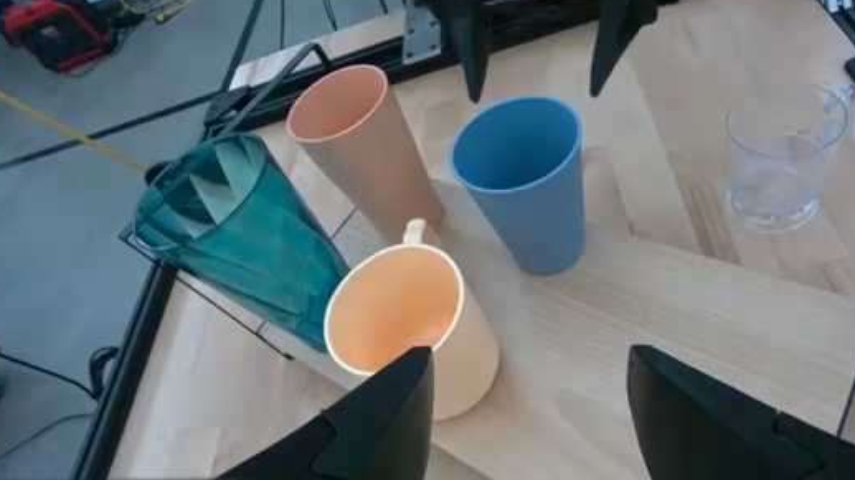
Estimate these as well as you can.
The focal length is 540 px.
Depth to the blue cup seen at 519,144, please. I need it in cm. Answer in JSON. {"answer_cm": 35.3}
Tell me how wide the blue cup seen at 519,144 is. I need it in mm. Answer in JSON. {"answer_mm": 70}
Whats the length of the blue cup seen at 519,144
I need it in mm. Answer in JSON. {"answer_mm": 112}
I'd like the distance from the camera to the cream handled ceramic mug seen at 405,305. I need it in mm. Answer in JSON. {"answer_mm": 344}
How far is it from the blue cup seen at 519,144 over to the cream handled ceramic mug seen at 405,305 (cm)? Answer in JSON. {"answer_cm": 13.0}
